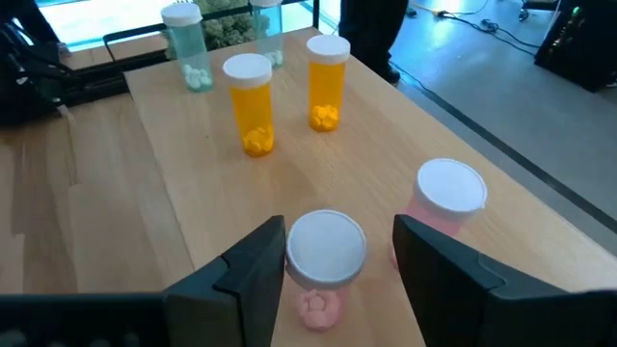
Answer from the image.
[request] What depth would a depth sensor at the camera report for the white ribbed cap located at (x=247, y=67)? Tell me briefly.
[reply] Looks like 169 millimetres.
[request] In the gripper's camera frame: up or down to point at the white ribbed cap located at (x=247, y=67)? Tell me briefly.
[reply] Up, in the image.
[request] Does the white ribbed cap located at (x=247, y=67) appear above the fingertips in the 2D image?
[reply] Yes.
